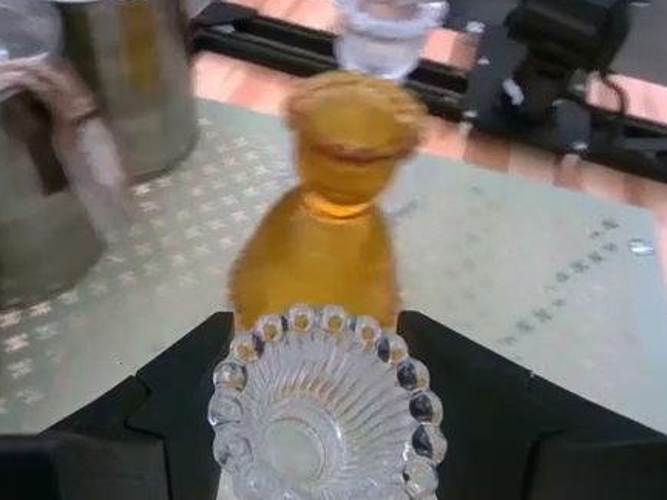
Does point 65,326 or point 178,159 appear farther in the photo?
point 178,159

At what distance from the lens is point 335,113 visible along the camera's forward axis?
0.153m

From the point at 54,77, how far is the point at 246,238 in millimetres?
104

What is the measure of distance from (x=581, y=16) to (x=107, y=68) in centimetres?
42.0

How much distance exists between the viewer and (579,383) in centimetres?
20.3

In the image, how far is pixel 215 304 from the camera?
196 millimetres

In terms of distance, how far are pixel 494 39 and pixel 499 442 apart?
0.608 m

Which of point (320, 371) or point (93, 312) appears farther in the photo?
point (93, 312)

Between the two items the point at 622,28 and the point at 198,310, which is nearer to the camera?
the point at 198,310

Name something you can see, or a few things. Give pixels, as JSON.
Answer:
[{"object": "clear glass holder", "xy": [325, 425]}]

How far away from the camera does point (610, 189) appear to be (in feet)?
1.772

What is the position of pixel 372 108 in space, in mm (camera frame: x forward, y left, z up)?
(158, -12, 44)

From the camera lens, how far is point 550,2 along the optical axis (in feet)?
1.502

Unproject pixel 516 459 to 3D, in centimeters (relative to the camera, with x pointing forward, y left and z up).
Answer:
(6.6, -2.3, -2.7)

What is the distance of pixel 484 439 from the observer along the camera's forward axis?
7.4 cm

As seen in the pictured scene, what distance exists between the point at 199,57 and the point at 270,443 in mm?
561

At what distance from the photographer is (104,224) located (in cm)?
17.4

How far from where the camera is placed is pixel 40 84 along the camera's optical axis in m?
0.138
